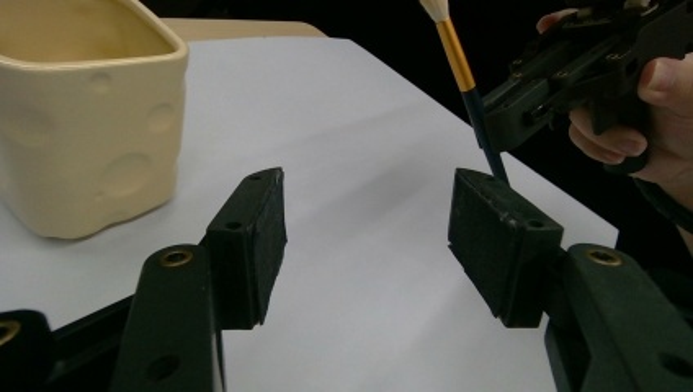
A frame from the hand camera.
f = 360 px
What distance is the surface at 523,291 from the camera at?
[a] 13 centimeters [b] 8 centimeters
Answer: b
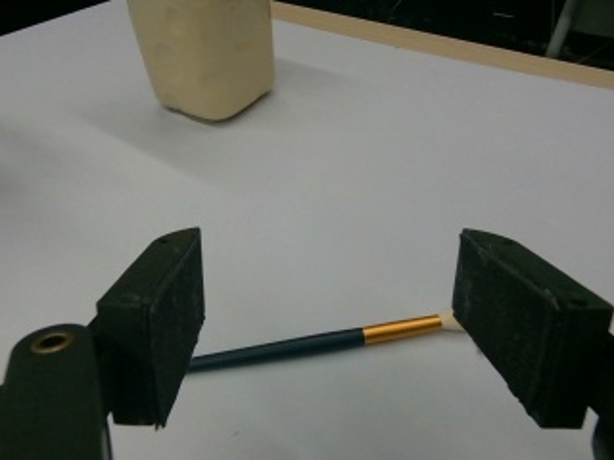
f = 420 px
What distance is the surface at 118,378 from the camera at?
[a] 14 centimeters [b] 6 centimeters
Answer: b
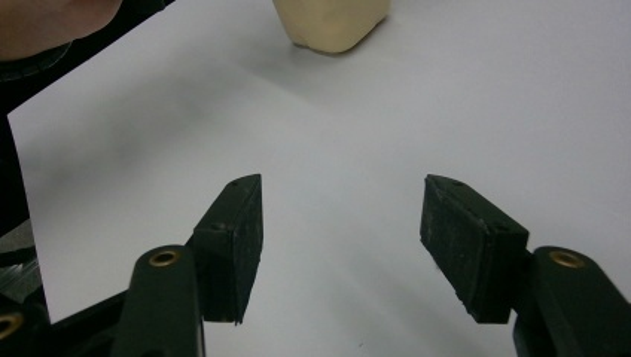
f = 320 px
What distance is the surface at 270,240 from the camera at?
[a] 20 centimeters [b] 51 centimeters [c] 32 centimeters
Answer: a
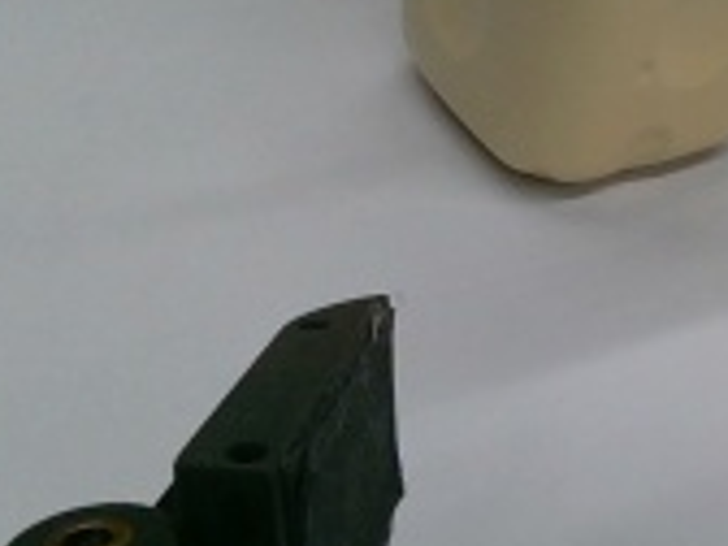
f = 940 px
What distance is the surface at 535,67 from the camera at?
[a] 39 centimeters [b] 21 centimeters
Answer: b
